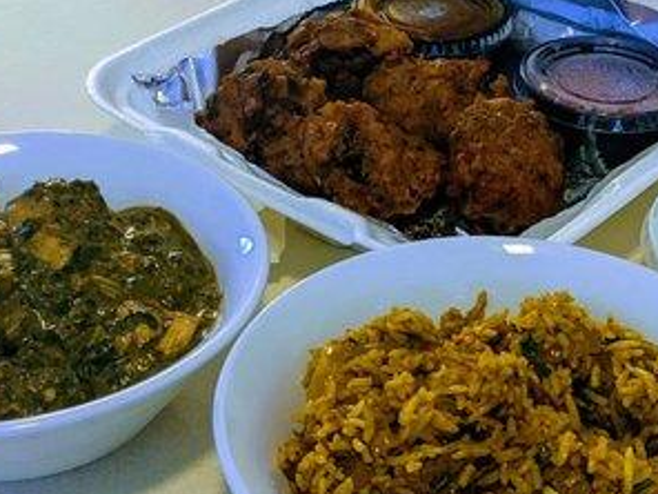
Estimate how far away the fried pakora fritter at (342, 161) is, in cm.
32.7
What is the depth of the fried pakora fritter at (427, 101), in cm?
34.8
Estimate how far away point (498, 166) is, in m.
0.320
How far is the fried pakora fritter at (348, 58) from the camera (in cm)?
36.1
